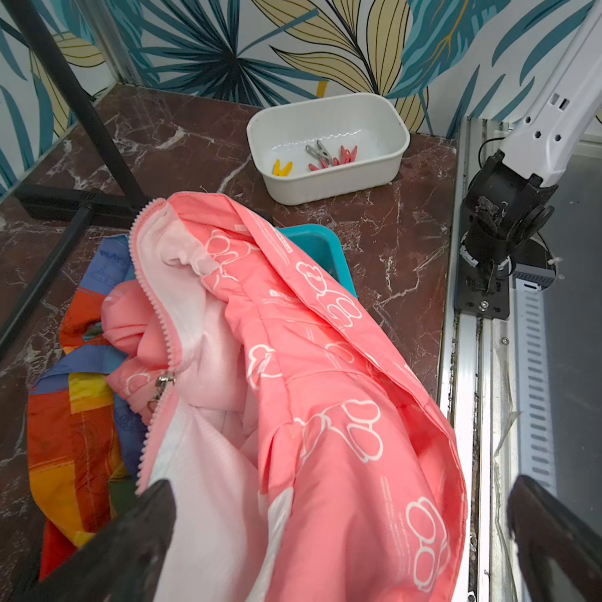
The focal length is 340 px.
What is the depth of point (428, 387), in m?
0.41
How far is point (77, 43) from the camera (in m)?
0.65
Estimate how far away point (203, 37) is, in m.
0.66
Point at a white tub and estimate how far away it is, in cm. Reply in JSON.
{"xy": [330, 190], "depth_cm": 53.4}
